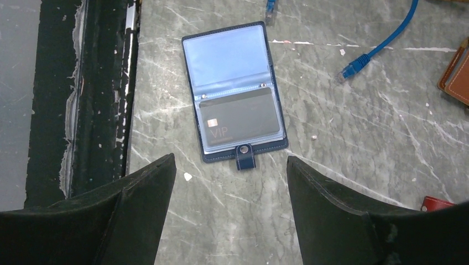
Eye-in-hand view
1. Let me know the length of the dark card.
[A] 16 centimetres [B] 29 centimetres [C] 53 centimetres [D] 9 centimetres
[D]
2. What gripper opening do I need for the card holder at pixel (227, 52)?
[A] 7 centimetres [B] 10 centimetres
[B]
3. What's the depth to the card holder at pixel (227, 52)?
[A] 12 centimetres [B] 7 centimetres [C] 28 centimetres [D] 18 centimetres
[C]
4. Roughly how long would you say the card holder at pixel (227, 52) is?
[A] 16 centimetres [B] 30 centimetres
[A]
